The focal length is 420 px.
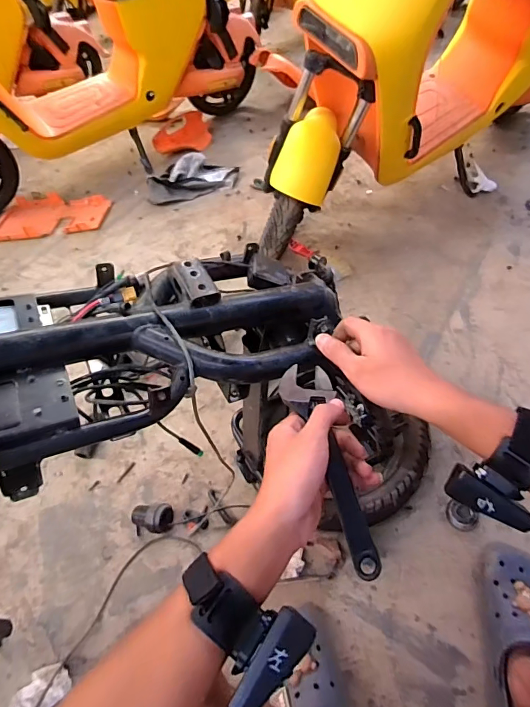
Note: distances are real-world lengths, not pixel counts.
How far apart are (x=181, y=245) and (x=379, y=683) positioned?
3.887 ft

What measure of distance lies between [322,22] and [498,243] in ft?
2.467

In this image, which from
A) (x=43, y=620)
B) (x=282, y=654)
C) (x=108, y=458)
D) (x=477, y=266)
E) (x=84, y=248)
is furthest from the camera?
(x=84, y=248)

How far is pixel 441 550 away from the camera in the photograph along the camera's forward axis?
72.7cm

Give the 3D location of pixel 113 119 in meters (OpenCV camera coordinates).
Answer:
(-0.572, -0.888, 1.572)

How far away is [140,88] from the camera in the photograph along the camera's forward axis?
1541 mm

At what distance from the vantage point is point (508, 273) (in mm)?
1078

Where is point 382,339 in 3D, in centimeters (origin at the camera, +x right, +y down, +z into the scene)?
(11.4, -1.4, 40.2)

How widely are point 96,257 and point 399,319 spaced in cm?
97.5

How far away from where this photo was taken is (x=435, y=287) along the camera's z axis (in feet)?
3.592

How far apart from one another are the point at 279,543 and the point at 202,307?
255 millimetres

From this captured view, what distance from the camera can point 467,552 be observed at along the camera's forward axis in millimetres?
715

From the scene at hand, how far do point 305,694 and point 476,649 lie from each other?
267 mm

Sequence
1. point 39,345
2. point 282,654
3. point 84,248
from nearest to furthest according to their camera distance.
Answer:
1. point 282,654
2. point 39,345
3. point 84,248

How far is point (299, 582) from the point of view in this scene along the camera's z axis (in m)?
0.724

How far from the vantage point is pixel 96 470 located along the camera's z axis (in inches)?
35.81

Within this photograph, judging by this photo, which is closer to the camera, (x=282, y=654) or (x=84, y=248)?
(x=282, y=654)

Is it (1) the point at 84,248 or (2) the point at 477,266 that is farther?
(1) the point at 84,248

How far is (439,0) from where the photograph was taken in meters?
0.682

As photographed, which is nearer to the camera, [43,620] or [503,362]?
[43,620]

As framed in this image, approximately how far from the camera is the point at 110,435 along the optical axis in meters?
0.379

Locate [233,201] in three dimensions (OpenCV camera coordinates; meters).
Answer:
(-0.110, -0.532, 1.444)

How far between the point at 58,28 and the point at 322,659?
2.477 m
